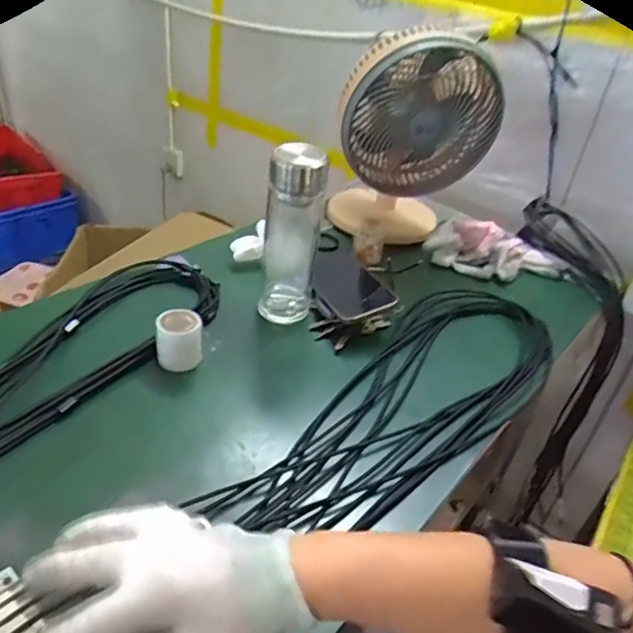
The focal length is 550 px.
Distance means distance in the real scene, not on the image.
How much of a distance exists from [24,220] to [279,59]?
4.274 ft

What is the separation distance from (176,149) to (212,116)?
0.21 m

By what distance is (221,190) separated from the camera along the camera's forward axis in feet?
5.43

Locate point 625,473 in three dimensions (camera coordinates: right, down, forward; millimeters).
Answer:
(447, 227, 794)

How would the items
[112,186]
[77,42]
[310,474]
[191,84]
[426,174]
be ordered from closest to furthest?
1. [310,474]
2. [426,174]
3. [191,84]
4. [77,42]
5. [112,186]

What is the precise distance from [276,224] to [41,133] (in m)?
1.86

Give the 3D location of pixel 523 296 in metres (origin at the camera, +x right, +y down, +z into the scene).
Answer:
(0.355, -0.035, 0.941)

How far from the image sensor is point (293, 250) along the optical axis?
67.9 centimetres

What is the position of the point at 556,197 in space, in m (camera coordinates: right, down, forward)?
(0.501, -0.247, 1.146)

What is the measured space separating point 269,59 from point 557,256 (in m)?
0.86

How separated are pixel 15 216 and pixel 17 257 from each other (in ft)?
0.53

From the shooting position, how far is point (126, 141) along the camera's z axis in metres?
1.85

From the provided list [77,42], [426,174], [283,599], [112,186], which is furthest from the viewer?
[112,186]

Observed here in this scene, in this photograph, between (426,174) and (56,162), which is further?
(56,162)

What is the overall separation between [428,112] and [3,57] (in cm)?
209.8

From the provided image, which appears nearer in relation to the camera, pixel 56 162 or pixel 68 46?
pixel 68 46

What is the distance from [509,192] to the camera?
110.8cm

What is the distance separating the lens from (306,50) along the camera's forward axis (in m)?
1.22

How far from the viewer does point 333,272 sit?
2.936ft

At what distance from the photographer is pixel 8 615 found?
1.189 feet

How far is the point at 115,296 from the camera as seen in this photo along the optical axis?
664mm

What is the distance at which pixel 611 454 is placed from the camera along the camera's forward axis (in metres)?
1.17

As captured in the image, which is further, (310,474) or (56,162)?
(56,162)
